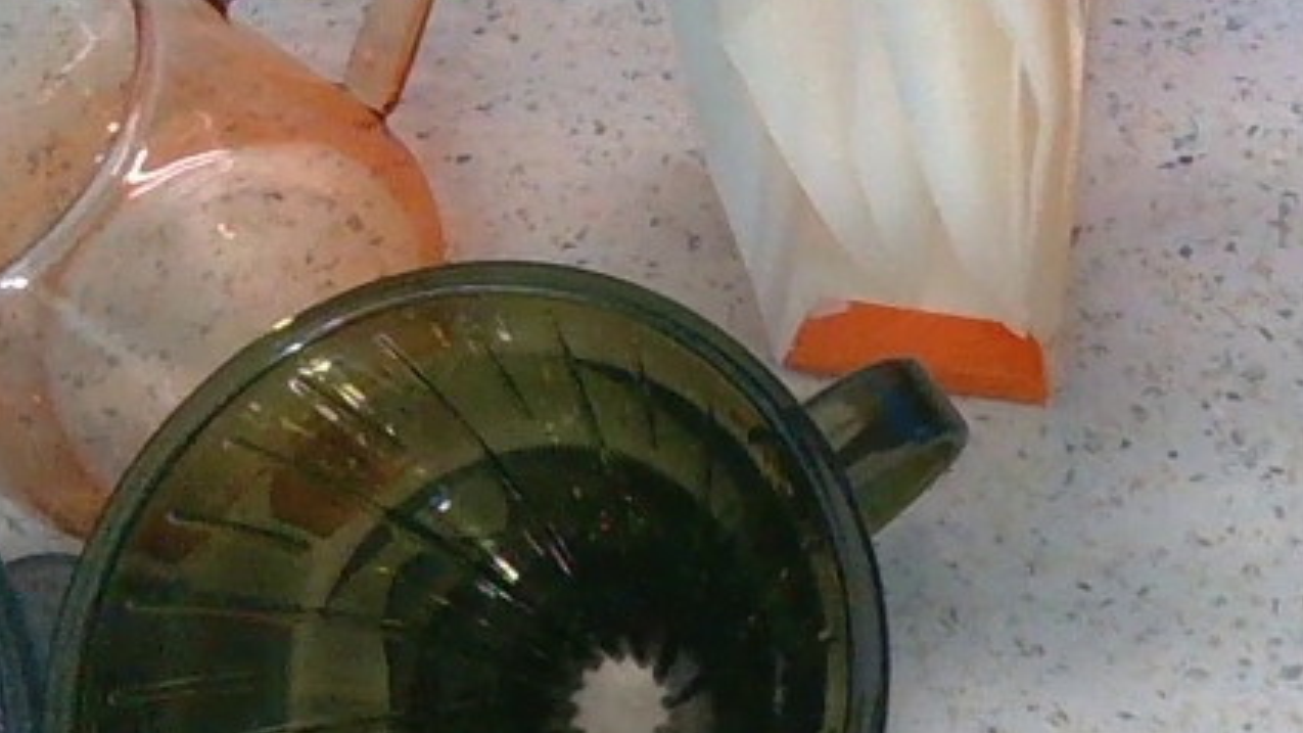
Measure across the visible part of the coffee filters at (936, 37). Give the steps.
True size ≈ 6.4 cm
Opposite edges: (675, 24), (1082, 45)
Apparent size = √((1082 − 675)² + (45 − 24)²) = 408 px
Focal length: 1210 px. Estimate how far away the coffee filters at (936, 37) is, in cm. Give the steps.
Depth = focal length × true size / apparent size = 1210 × 6.4 / 408 = 19.0 cm
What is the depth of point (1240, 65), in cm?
24.8
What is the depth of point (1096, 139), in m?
0.247
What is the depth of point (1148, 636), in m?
0.217
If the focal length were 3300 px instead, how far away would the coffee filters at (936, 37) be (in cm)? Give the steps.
Depth = focal length × true size / apparent size = 3300 × 6.4 / 408 = 51.8 cm
